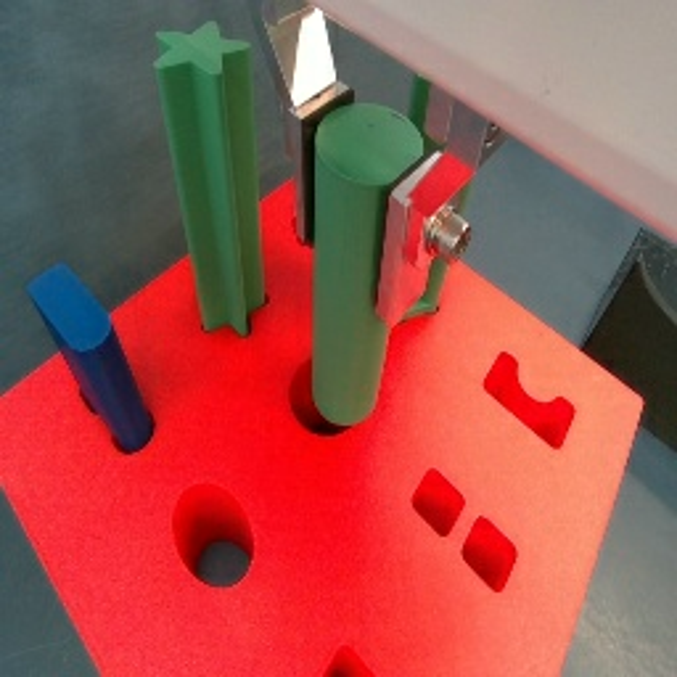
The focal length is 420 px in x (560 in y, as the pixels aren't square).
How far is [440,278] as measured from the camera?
21.5cm

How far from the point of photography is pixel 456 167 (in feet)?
0.351

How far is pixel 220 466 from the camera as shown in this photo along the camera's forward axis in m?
0.178

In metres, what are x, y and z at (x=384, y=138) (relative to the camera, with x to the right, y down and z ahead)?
(0.016, -0.046, 0.124)

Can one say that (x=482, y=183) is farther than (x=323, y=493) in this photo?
Yes

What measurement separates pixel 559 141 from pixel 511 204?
0.344m

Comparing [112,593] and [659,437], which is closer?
[112,593]

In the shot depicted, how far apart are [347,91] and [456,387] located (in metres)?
0.122

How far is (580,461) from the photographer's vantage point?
0.626ft

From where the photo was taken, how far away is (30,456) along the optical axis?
0.175m

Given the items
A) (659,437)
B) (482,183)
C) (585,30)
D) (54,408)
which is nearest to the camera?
(585,30)

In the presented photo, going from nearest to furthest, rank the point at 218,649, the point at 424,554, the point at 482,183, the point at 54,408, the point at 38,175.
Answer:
1. the point at 218,649
2. the point at 424,554
3. the point at 54,408
4. the point at 38,175
5. the point at 482,183

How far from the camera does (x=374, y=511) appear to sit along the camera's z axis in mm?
173

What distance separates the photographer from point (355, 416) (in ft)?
0.595

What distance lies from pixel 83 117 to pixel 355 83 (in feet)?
0.728

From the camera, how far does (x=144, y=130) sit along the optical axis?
262 mm

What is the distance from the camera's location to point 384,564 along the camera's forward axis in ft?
0.533

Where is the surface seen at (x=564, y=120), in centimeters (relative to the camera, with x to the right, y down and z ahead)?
(3.6, -2.5, 6.2)

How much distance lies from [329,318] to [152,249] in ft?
0.550

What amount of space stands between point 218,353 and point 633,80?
184 millimetres

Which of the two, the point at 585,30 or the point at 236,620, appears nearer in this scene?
the point at 585,30

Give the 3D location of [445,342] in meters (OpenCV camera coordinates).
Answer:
(0.061, 0.000, 0.221)

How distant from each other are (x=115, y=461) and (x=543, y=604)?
179 millimetres
